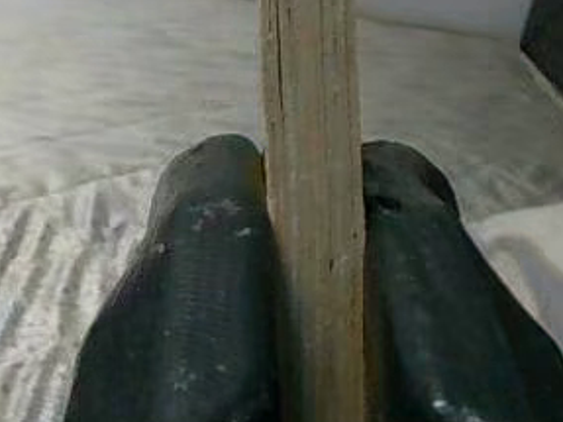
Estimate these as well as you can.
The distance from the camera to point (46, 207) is 0.803m.
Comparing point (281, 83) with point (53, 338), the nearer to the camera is point (281, 83).
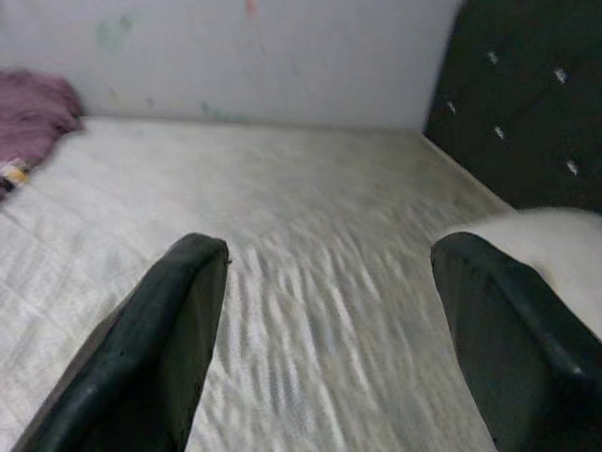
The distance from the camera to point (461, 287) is 0.089m.
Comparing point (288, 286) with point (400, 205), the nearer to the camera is point (288, 286).
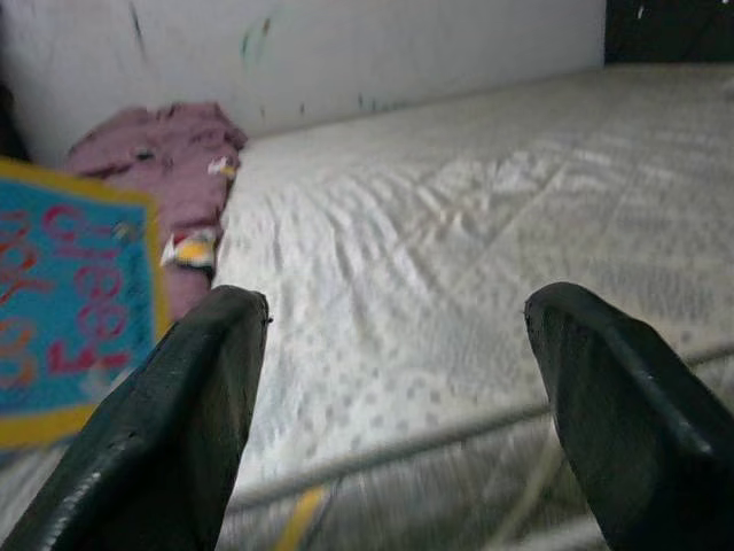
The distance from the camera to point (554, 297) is 0.093m.
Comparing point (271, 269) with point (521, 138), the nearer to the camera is point (271, 269).
